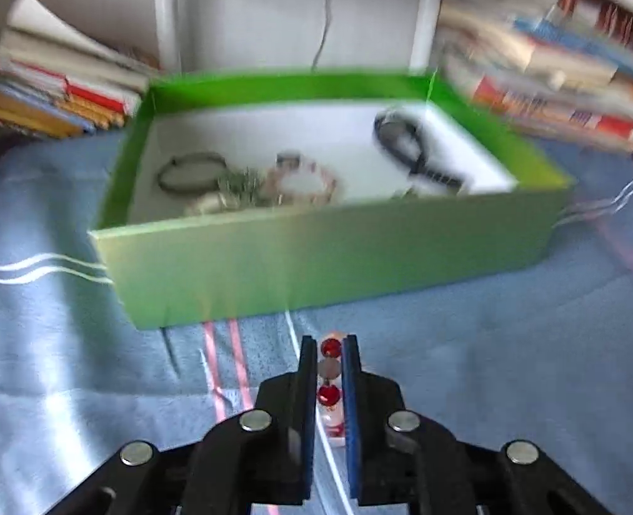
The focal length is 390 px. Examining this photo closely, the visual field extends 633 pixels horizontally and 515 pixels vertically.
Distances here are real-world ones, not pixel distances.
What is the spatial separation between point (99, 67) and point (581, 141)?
59.8cm

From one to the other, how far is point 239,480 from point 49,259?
0.782 feet

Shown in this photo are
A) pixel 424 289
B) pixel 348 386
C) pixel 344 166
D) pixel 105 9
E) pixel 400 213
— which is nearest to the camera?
pixel 348 386

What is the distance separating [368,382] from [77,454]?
0.487ft

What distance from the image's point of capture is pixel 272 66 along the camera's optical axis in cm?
51.4

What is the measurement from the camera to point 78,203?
27.5 cm

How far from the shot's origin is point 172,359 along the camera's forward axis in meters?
0.189

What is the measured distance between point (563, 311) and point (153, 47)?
53.9 cm

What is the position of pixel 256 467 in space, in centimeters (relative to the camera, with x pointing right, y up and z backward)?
(-1.3, -4.4, -7.1)

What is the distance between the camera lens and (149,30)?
16.20 inches

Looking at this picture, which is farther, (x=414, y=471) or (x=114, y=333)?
(x=114, y=333)

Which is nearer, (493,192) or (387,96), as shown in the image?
(493,192)

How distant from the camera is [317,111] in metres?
0.340

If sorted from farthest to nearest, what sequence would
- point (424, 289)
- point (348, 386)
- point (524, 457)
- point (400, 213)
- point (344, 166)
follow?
point (344, 166), point (424, 289), point (400, 213), point (348, 386), point (524, 457)

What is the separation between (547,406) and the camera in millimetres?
175

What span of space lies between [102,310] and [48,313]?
0.038 metres

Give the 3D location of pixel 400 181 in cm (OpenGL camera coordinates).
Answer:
(7.2, 6.5, -31.9)

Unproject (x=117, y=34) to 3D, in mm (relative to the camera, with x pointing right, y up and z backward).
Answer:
(-274, 300, -408)

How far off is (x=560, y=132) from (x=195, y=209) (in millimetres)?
453

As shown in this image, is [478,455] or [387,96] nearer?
[478,455]

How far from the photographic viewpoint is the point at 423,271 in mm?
220

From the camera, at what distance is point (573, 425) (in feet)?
0.539

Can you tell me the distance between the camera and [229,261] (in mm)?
178
